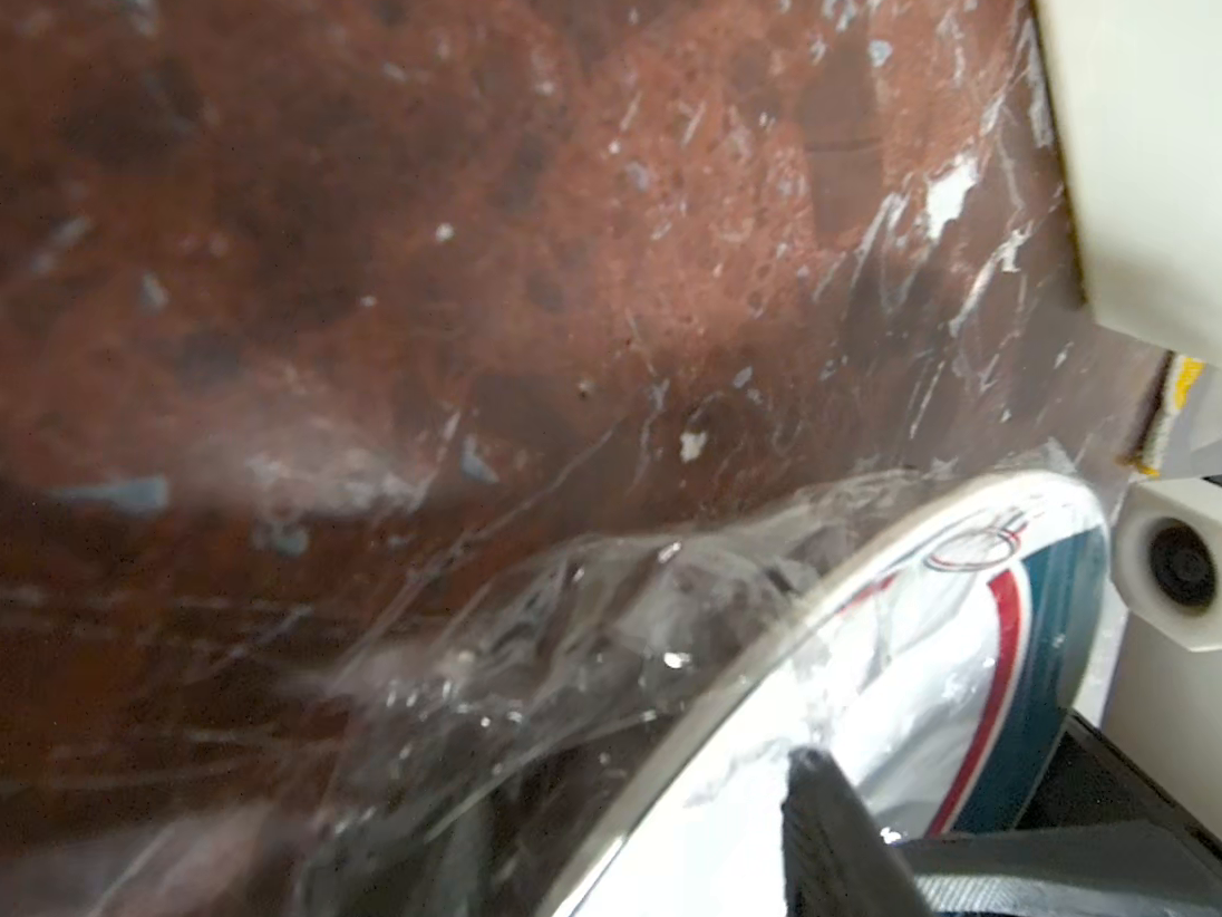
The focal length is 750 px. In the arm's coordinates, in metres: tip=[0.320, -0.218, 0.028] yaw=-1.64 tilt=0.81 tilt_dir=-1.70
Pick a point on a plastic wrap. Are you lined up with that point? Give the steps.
Plastic wrap: at (381, 899)
Going straight down, the gripper lands at: (545, 703)
Offset right in the image ~ -0.031 m
Offset up in the image ~ 0.016 m (measured in the arm's xy plane; from this camera angle, the point appears below the landing spot)
Image right, in the arm's axes = (cos(yaw), sin(yaw)) = (cos(-1.64), sin(-1.64)) = (-0.069, -0.998)
Image up, in the arm's axes = (-sin(yaw), cos(yaw)) = (0.998, -0.069)
Move = offset right * image right + offset up * image up = -0.031 * (-0.069, -0.998) + 0.016 * (0.998, -0.069) = (0.018, 0.030) m
Goal = tip + move = (0.320, -0.218) + (0.018, 0.030) = (0.338, -0.188) m
Length of the move = sqrt(0.018**2 + 0.030**2) = 0.035 m
Lined up (within 0.02 m)? 0.035 >= 0.02, so no
